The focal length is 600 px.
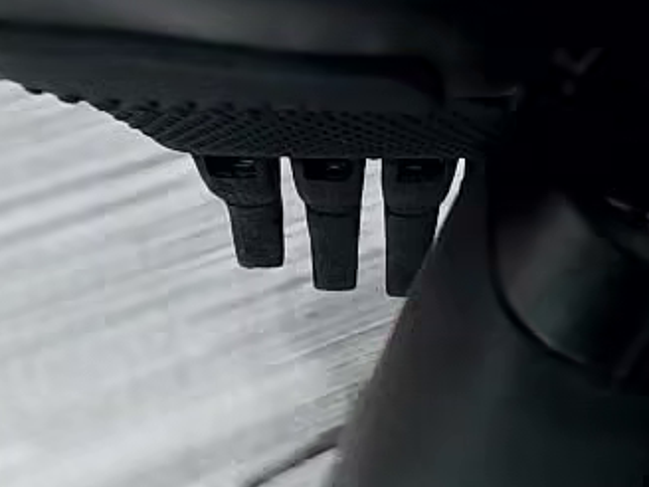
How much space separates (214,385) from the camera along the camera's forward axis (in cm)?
53.8

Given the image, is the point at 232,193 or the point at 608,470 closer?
the point at 608,470

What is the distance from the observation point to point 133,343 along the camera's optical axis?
1.787 feet

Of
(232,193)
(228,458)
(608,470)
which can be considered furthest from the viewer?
(228,458)

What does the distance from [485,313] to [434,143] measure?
0.023m

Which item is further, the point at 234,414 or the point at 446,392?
the point at 234,414

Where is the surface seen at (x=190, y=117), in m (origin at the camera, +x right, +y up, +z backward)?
(-0.016, 0.015, -0.075)

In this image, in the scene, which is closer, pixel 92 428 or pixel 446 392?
pixel 446 392

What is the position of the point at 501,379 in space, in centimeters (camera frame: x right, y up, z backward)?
(1.9, -1.4, -6.1)

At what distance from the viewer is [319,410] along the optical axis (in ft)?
1.753

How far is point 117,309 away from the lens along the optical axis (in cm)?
54.9

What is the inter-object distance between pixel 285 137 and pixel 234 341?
0.482m

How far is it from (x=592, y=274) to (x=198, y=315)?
51.7cm

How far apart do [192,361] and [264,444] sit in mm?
96

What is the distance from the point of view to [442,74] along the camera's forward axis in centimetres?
5.8

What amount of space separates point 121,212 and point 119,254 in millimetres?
38

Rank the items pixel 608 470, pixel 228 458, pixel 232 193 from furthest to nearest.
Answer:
pixel 228 458
pixel 232 193
pixel 608 470

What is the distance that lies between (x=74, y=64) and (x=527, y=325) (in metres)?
0.051

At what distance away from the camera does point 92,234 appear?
55.9 cm

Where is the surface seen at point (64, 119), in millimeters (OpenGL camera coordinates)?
(-233, 111, -575)

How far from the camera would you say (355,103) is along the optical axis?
0.063 m

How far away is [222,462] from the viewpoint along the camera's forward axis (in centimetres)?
52.8

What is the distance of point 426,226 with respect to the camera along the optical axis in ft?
0.440
